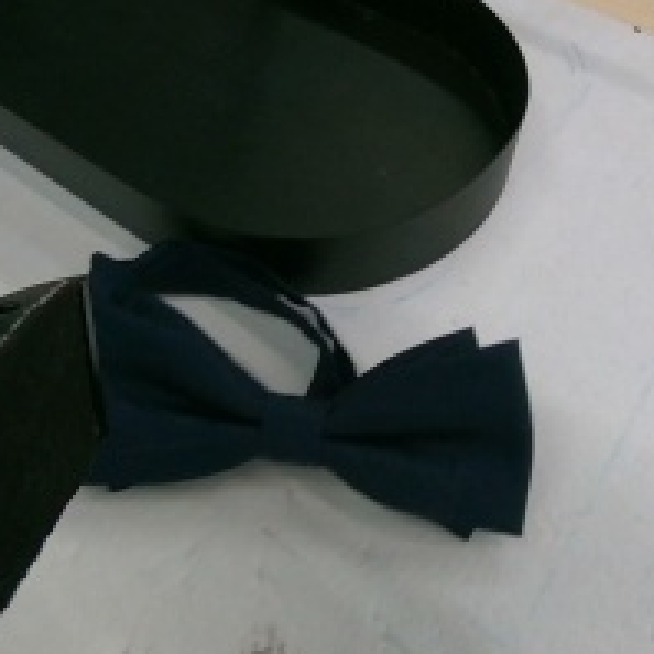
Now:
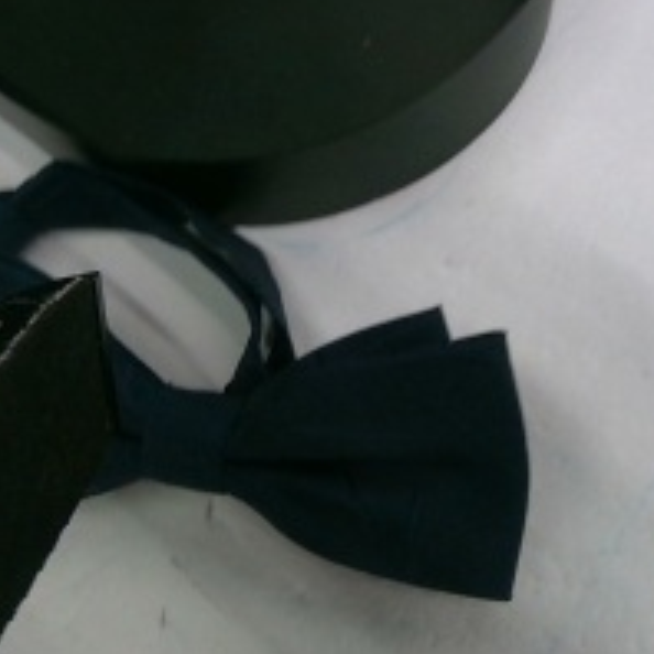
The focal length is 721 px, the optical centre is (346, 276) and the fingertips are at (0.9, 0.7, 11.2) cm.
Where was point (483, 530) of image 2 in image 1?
[503, 483]
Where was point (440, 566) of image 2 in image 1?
[474, 512]
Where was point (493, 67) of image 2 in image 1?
[481, 191]
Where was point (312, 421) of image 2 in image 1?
[388, 404]
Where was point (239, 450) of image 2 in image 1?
[336, 428]
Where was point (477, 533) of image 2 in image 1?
[499, 486]
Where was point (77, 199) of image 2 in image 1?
[184, 266]
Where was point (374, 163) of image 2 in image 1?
[400, 250]
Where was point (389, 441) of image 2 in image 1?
[441, 418]
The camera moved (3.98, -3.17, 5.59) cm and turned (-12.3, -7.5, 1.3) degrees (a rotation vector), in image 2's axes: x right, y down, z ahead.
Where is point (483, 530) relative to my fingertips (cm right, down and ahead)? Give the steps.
Match in image 1: (503, 483)
Lens distortion: small
Corrected for the turn = (503, 483) rotated by (12.3, 7.5, -1.3) degrees = (601, 323)
Disparity in y = 323 - 530 = -207 px
Pixels from centre = 323 - 276 = 47 px
Depth = (focal length · move down - pixels from centre · move ahead) / disparity = (721 · (-3.17) - 47 · 5.59) / (-207) = (-2285.57 - 262.73) / (-207) = -2548.3 / (-207) = 12.3 cm
Right of the camera = (x - centre x) · depth / focal length = (483 - 346) · 12.3 / 721 = 2.3 cm
Down from the camera = (y - centre y) · depth / focal length = (530 - 276) · 12.3 / 721 = 4.3 cm
From the fingertips = (right, down, depth) - fingertips = (2.3, 4.3, 12.3) - (0.9, 0.7, 11.2) = (1.4, 3.6, 1.1) cm
Would the fingertips close on that exact spot? no
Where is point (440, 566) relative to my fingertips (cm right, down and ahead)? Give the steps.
Match in image 1: (474, 512)
Lens distortion: small
Corrected for the turn = (474, 512) rotated by (12.3, 7.5, -1.3) degrees = (570, 350)
Disparity in y = 350 - 566 = -216 px
Pixels from centre = 350 - 276 = 74 px
Depth = (focal length · move down - pixels from centre · move ahead) / disparity = (721 · (-3.17) - 74 · 5.59) / (-216) = (-2285.57 - 413.66) / (-216) = -2699.23 / (-216) = 12.5 cm
Right of the camera = (x - centre x) · depth / focal length = (440 - 346) · 12.5 / 721 = 1.6 cm
Down from the camera = (y - centre y) · depth / focal length = (566 - 276) · 12.5 / 721 = 5.0 cm
From the fingertips = (right, down, depth) - fingertips = (1.6, 5.0, 12.5) - (0.9, 0.7, 11.2) = (0.7, 4.3, 1.3) cm
Would the fingertips close on that exact spot? no
